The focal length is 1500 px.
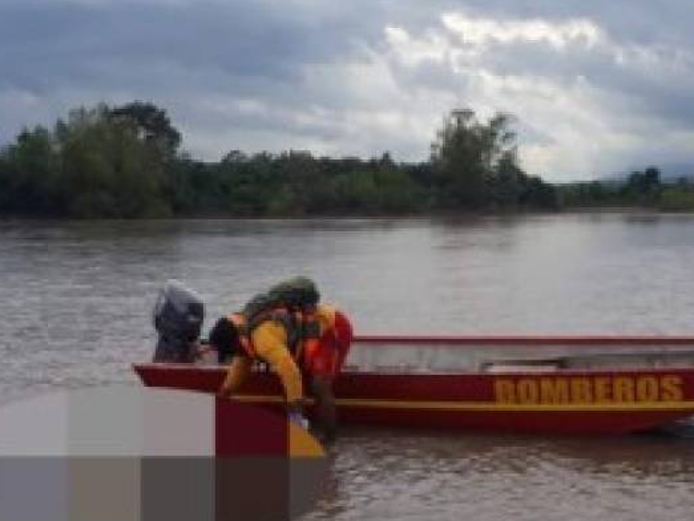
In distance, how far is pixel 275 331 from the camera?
15.4m

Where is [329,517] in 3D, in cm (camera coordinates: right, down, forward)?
(-15, 214, 1233)

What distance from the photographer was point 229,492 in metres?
12.3

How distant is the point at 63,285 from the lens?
1599 inches

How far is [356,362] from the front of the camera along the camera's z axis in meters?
18.5

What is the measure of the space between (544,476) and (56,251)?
4733cm

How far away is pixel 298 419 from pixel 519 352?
12.8 ft

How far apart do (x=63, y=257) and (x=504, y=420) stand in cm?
4122

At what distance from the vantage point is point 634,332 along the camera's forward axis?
28.9 meters

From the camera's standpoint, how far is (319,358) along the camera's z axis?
51.7 feet

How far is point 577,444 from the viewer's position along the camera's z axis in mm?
15779

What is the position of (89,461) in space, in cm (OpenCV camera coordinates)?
(-197, 154, 1128)

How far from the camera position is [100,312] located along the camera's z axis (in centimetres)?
3207

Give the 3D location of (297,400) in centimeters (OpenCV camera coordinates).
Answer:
(-51, 143, 1518)

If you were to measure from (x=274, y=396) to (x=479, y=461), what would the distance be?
2309mm

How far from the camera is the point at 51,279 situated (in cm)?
4282
